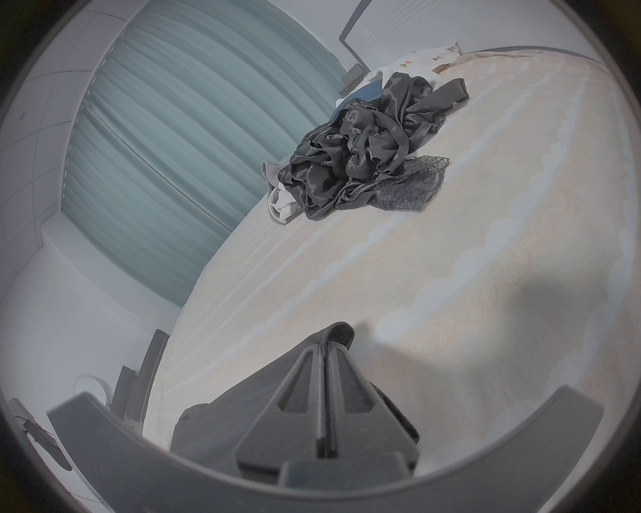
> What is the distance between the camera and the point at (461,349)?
6.1 cm
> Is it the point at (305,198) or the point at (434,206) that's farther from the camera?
The point at (305,198)
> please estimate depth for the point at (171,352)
56.1 cm
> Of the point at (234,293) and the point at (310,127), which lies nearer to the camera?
The point at (234,293)
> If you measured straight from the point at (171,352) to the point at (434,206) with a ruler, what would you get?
99.4 cm
